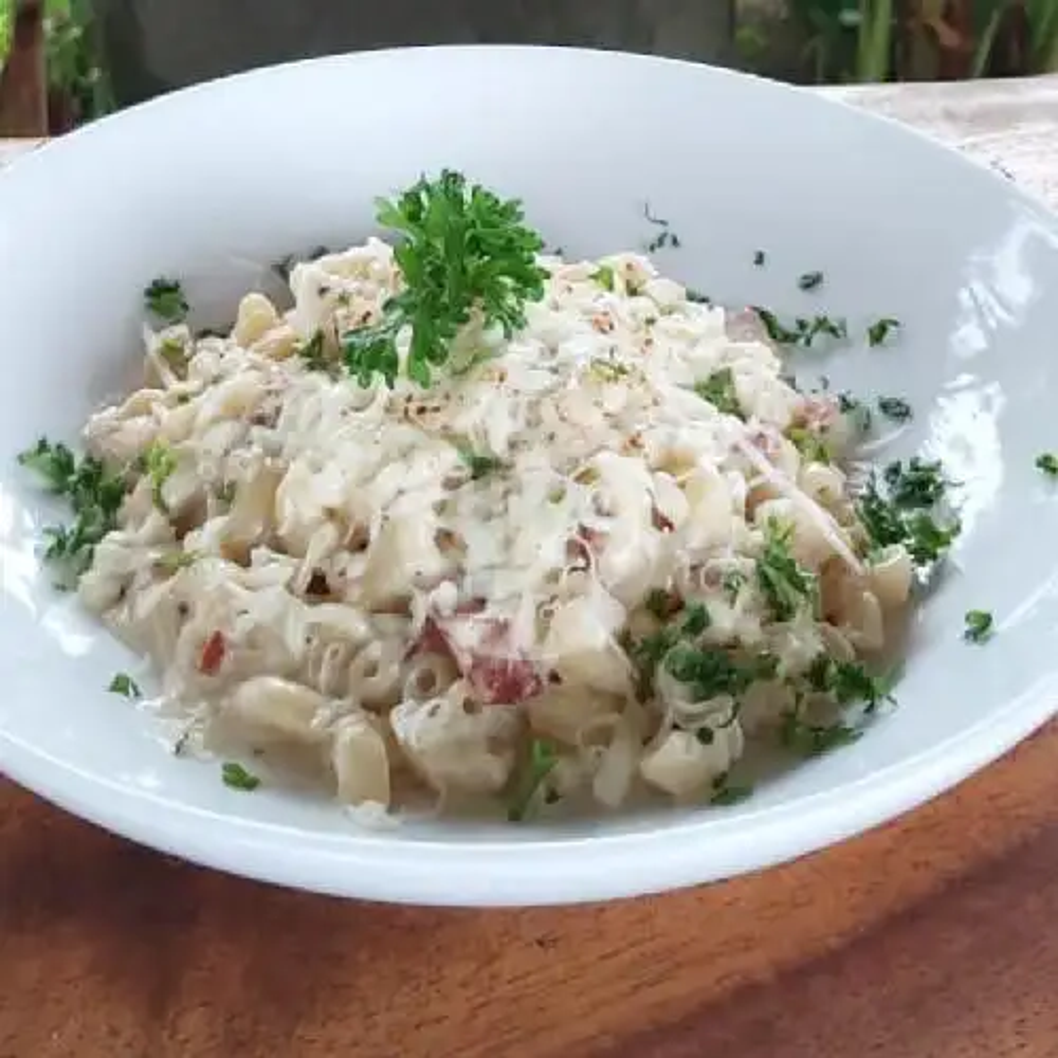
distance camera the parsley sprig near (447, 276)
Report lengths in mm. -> 468 mm.
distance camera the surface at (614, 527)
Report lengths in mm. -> 454 mm.
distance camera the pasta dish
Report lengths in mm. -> 454 mm.
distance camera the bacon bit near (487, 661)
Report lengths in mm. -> 445 mm.
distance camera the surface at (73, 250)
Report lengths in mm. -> 527 mm.
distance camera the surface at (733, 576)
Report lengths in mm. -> 458 mm.
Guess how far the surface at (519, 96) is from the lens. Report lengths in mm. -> 571 mm.
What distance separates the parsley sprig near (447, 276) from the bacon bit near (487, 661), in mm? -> 70 mm.
